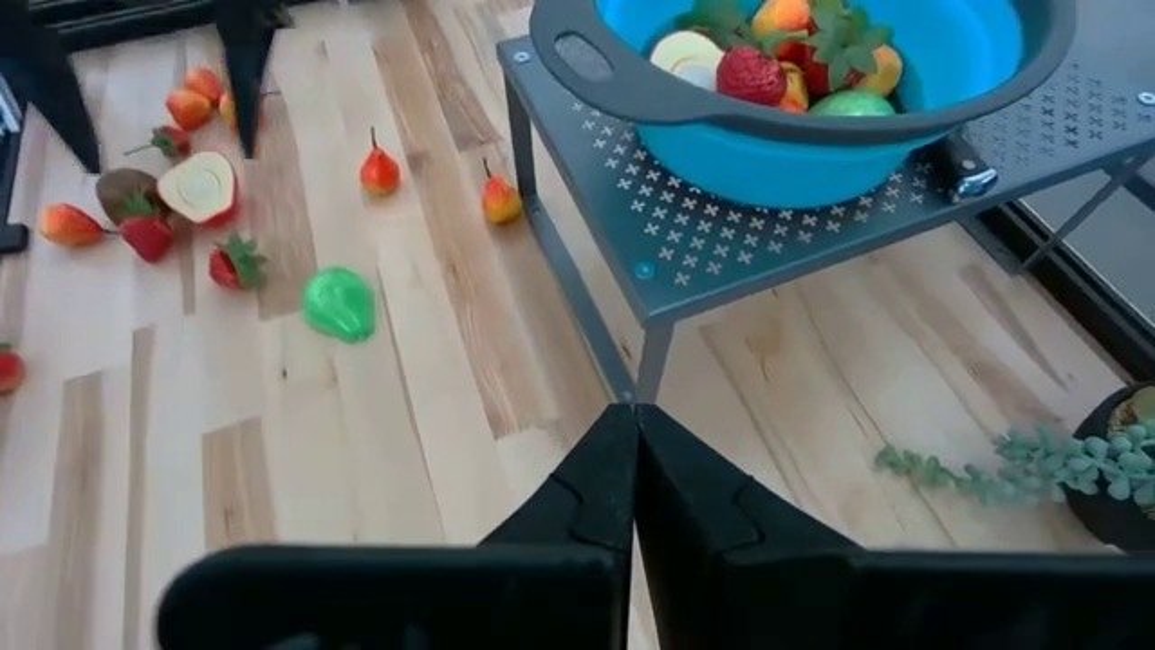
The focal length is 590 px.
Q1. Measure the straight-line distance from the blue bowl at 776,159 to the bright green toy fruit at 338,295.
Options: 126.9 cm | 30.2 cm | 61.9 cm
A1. 30.2 cm

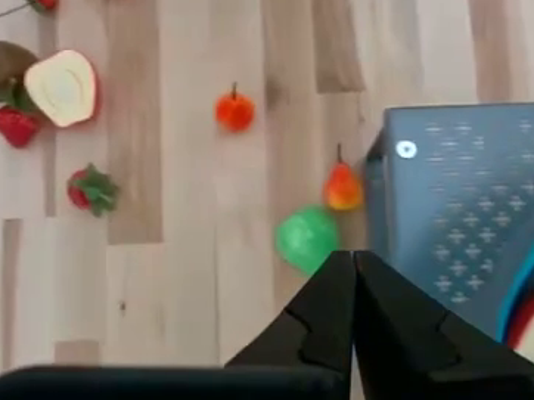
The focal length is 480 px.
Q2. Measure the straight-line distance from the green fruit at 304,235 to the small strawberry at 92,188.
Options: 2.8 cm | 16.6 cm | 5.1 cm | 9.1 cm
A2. 16.6 cm

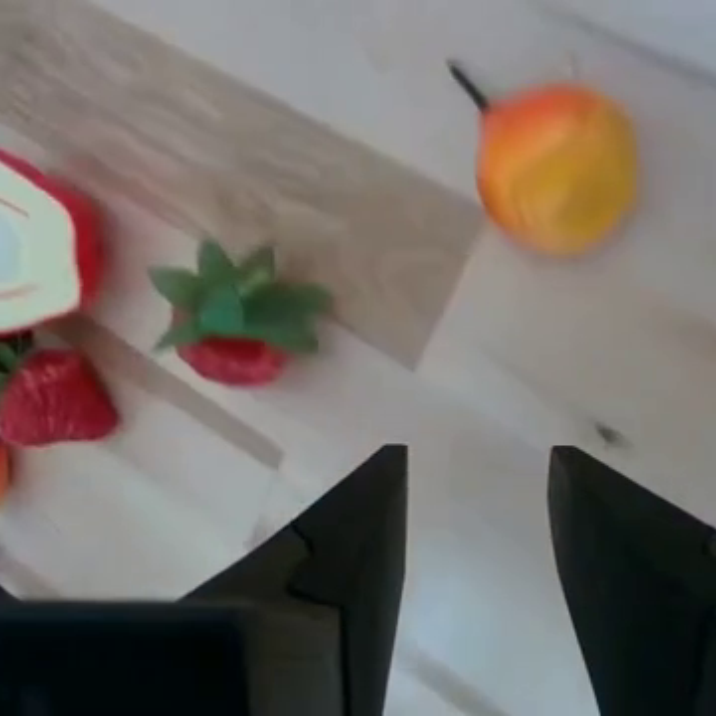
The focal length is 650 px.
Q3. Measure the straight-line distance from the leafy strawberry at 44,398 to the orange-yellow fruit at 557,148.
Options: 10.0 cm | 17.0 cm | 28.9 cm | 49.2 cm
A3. 17.0 cm

